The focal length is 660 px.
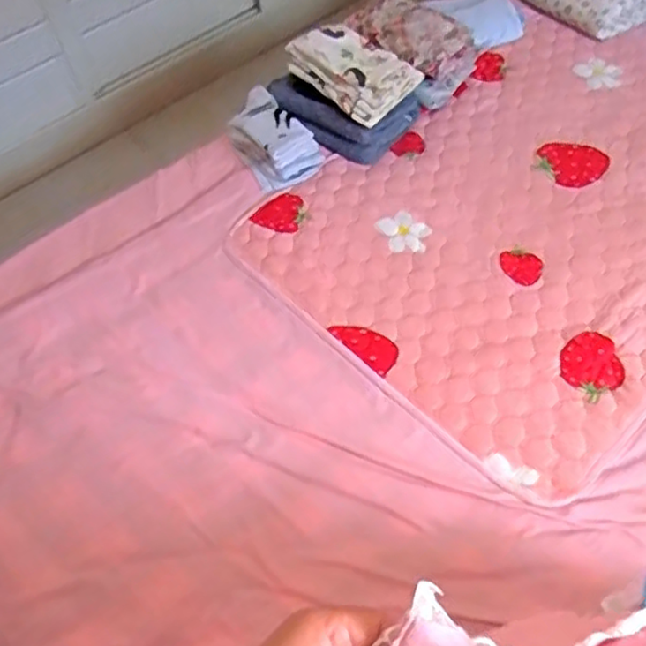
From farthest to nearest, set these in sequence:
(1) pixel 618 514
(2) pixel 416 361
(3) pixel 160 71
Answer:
1. (3) pixel 160 71
2. (2) pixel 416 361
3. (1) pixel 618 514

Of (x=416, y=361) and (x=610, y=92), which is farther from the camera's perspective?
(x=610, y=92)

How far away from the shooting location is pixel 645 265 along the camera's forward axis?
3.545 ft

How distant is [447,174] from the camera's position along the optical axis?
47.69 inches

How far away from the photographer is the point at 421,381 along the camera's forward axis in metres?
0.973

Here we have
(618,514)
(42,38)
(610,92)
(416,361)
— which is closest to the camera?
(618,514)

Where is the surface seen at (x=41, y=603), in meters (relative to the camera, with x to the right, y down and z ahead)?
(-0.339, 0.336, 0.797)

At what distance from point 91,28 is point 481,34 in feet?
3.707

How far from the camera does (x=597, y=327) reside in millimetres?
1014

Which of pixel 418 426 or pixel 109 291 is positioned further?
pixel 109 291

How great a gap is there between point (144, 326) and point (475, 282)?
535mm

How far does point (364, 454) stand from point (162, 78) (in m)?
1.529

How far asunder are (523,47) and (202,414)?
1018mm

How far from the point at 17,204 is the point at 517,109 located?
1.422 m

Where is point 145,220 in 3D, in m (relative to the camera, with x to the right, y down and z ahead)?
(-0.316, -0.182, 1.178)

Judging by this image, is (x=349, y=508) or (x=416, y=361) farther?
(x=416, y=361)

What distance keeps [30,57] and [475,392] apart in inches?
61.45

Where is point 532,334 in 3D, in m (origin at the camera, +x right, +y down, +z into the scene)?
(0.322, 0.018, 1.019)

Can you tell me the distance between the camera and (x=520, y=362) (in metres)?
0.990

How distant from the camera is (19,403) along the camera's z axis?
0.995 meters

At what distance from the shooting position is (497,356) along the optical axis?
997mm

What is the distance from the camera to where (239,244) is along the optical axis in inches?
44.73

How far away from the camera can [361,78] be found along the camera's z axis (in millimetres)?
1149
